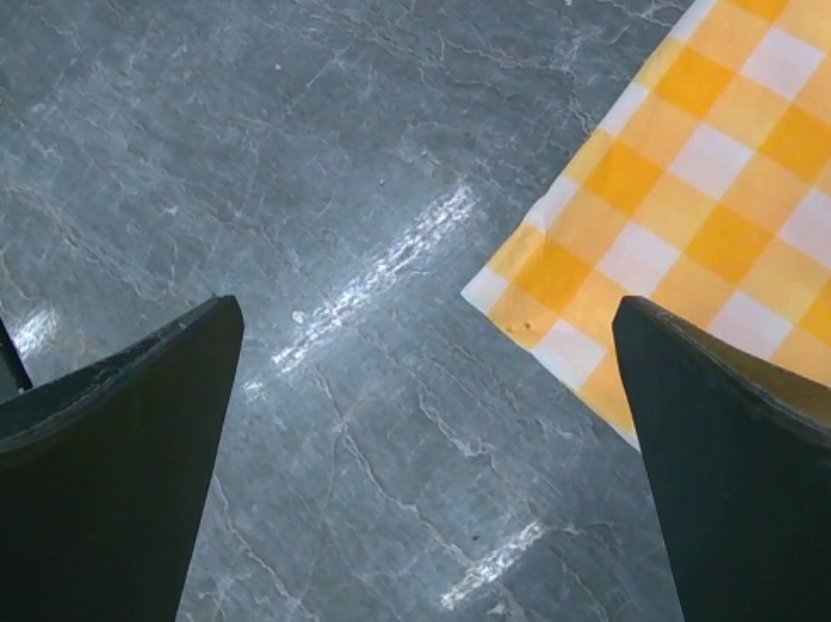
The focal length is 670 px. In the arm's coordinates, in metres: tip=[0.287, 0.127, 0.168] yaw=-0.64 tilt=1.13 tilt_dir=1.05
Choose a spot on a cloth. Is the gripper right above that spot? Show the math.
Cloth: at (775, 180)
Going straight down, the gripper lands at: (520, 355)
Offset right in the picture: about 0.111 m
Offset up in the picture: about 0.067 m
Picture right, in the arm's axes = (cos(yaw), sin(yaw)) = (cos(-0.64), sin(-0.64)) = (0.802, -0.597)
Picture up, in the arm's axes = (-sin(yaw), cos(yaw)) = (0.597, 0.802)
Move = offset right * picture right + offset up * picture up = 0.111 * (0.802, -0.597) + 0.067 * (0.597, 0.802) = (0.129, -0.013) m
New position = tip + move = (0.287, 0.127) + (0.129, -0.013) = (0.416, 0.114) m
Distance to move = sqrt(0.129^2 + (-0.013)^2) = 0.130 m
Lined up (within 0.02 m)? 0.130 >= 0.02, so no
